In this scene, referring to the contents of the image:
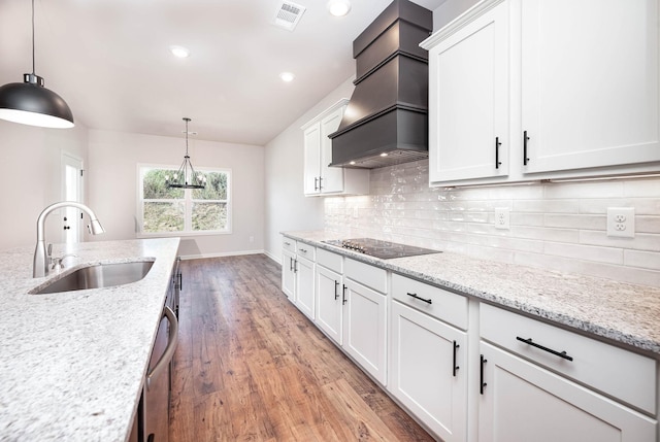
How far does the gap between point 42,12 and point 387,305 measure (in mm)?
3329

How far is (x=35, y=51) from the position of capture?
2.63m

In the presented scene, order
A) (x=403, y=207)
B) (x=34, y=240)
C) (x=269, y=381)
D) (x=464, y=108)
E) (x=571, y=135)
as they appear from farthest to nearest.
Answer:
1. (x=34, y=240)
2. (x=403, y=207)
3. (x=269, y=381)
4. (x=464, y=108)
5. (x=571, y=135)

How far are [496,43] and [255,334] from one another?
283 cm

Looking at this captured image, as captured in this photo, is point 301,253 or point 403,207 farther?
point 301,253

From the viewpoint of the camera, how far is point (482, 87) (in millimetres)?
1494

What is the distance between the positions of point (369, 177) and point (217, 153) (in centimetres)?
476

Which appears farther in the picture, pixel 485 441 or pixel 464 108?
pixel 464 108

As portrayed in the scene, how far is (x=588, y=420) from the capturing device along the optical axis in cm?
90

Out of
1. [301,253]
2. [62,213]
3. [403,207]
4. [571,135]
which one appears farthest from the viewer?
[62,213]

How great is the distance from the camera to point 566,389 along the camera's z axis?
0.94 m

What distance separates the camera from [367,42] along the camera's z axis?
7.63 feet

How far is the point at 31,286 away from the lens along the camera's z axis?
1185 mm

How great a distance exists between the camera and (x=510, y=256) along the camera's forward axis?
5.43 feet

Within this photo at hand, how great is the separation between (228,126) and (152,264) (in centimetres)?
403

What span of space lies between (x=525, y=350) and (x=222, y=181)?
6554 mm

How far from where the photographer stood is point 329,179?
10.0ft

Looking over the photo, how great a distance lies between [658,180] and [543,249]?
51cm

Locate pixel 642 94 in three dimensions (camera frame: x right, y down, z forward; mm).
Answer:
(1092, -443, 987)

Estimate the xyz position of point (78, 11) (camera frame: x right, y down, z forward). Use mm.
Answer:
(-1921, -1602, 2164)

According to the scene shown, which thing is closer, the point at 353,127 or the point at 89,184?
the point at 353,127

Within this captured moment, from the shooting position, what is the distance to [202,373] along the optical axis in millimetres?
2104

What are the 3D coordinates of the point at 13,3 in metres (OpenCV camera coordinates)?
(-2.30, -1.58, 2.06)
